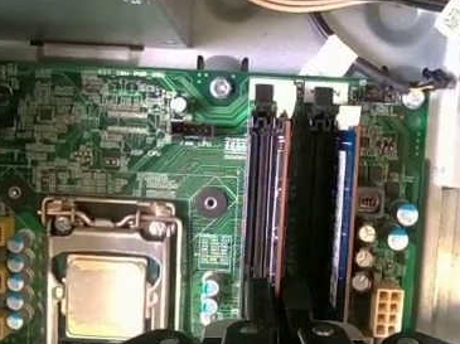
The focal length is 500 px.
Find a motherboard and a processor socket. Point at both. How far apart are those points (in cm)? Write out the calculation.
Motherboard: at (37, 213), depth: about 18.9 cm
Processor socket: at (112, 270), depth: about 18.7 cm
Difference in the image plane: about 3.6 cm
Depth difference = 18.9 - 18.7 = 0.2 cm
Total distance = sqrt(difference in the image plane^2 + depth difference^2) = sqrt(3.6^2 + 0.2^2) = 3.6 cm
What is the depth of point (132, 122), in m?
0.187
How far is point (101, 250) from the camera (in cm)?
18.7
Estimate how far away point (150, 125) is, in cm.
18.7
